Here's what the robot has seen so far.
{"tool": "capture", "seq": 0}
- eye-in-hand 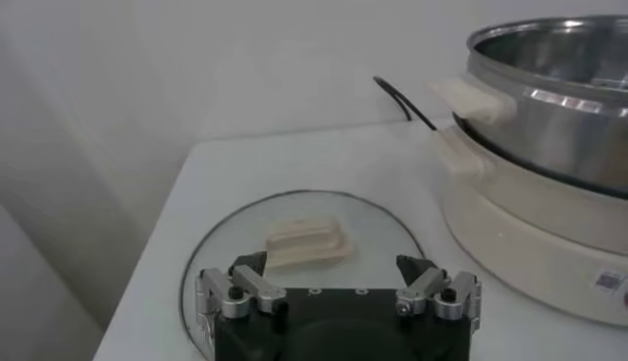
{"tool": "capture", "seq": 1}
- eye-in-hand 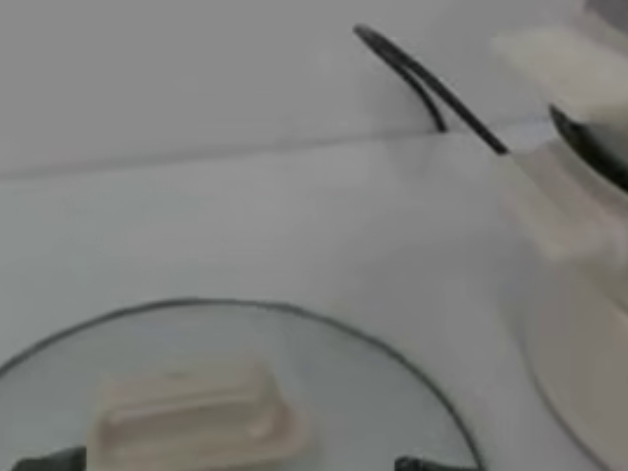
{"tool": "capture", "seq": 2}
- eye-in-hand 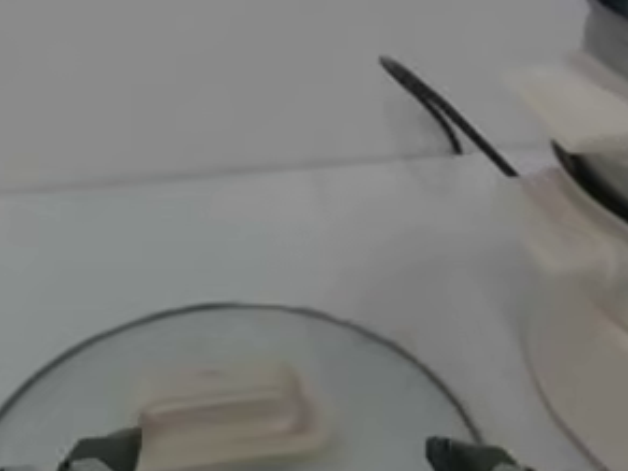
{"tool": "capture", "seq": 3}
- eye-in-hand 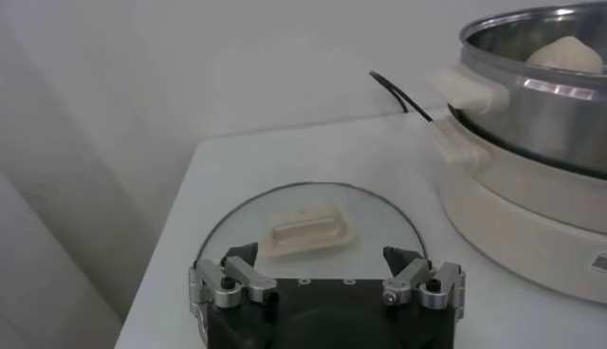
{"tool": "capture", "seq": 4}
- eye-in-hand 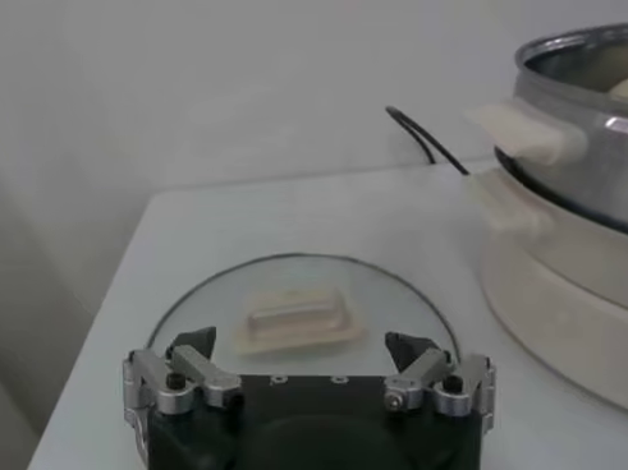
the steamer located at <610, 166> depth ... 264mm
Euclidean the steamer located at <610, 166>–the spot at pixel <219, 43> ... 464mm
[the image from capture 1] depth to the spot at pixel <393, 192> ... 603mm
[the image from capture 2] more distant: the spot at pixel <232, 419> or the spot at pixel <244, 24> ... the spot at pixel <244, 24>
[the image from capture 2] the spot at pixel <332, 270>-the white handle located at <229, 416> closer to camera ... the white handle located at <229, 416>
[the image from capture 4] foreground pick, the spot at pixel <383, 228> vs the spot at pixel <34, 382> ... the spot at pixel <383, 228>
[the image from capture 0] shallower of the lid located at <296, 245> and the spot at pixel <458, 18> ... the lid located at <296, 245>
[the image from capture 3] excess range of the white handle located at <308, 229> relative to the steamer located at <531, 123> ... 102mm
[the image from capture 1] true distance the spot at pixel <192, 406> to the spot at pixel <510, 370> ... 195mm
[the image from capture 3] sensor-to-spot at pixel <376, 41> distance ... 583mm
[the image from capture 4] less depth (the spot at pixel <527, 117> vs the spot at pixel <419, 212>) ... the spot at pixel <527, 117>
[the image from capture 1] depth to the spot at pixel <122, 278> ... 499mm
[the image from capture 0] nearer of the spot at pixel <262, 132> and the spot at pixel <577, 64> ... the spot at pixel <577, 64>
